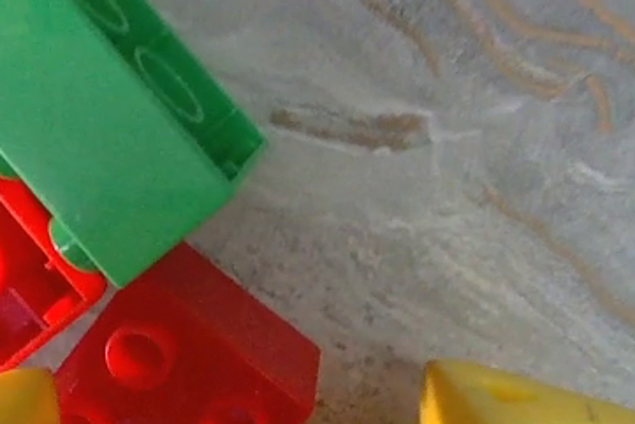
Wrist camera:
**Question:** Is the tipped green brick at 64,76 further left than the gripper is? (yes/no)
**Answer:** Yes

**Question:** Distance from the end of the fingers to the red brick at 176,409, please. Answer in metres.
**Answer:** 0.011

